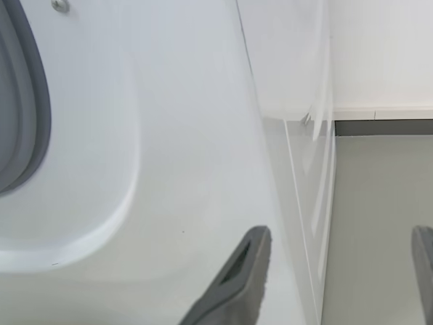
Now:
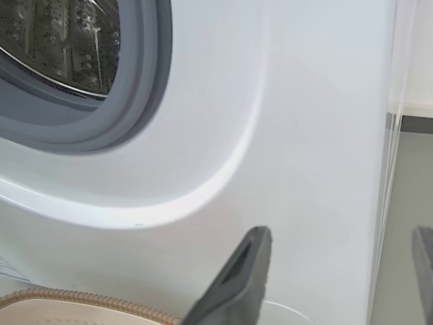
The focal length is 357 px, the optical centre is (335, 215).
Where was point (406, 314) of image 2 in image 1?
[356, 314]
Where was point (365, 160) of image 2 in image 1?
[257, 173]
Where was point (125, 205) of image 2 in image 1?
[39, 246]
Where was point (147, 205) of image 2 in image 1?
[61, 243]
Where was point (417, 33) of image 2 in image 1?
[338, 40]
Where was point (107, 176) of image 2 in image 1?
[14, 219]
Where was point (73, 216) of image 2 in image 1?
out of view
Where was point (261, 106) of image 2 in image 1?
[141, 133]
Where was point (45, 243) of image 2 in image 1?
out of view
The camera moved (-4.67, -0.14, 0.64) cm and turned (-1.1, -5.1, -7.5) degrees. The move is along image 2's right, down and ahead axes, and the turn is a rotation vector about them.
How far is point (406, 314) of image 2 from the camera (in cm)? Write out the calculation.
Match in image 1: (356, 314)
Lens distortion: small
Without the rotation = (356, 314) rotated by (1.1, 5.1, 7.5) degrees = (375, 311)
Disparity in x = 375 − 406 = -31 px
Pixels from centre = 375 − 335 = 40 px
Depth = (focal length × move right − pixels from centre × move ahead) ÷ disparity = (357 × (-4.67) − 40 × 0.64) ÷ (-31) = (-1667.19 − 25.6) ÷ (-31) = -1692.79 ÷ (-31) = 54.6 cm
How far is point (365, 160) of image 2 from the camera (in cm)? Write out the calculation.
Match in image 1: (257, 173)
Lens distortion: small
Without the rotation = (257, 173) rotated by (1.1, 5.1, 7.5) degrees = (296, 159)
Disparity in x = 296 − 365 = -69 px
Pixels from centre = 296 − 335 = -39 px
Depth = (focal length × move right − pixels from centre × move ahead) ÷ disparity = (357 × (-4.67) − (-39) × 0.64) ÷ (-69) = (-1667.19 − (-24.96)) ÷ (-69) = -1642.23 ÷ (-69) = 23.8 cm
